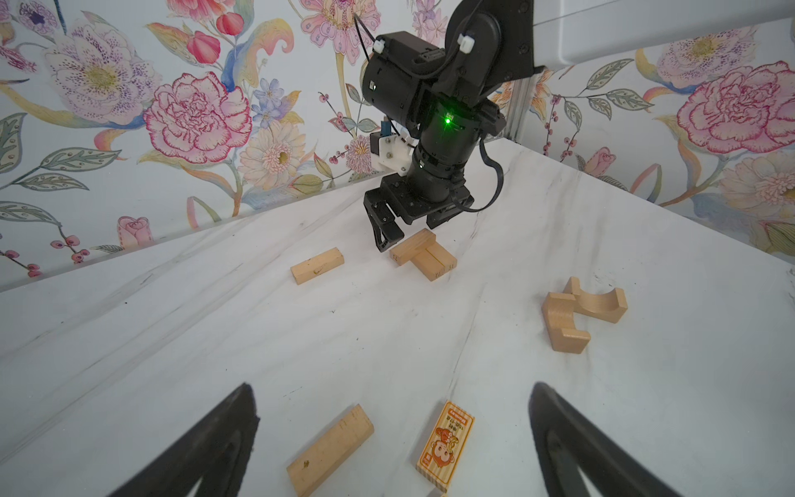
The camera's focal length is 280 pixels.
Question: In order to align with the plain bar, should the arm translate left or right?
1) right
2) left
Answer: 2

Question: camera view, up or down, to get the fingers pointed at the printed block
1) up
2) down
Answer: 2

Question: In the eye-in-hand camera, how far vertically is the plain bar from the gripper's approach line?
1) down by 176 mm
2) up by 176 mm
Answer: 1

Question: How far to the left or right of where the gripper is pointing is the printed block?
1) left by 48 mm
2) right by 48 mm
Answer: 2

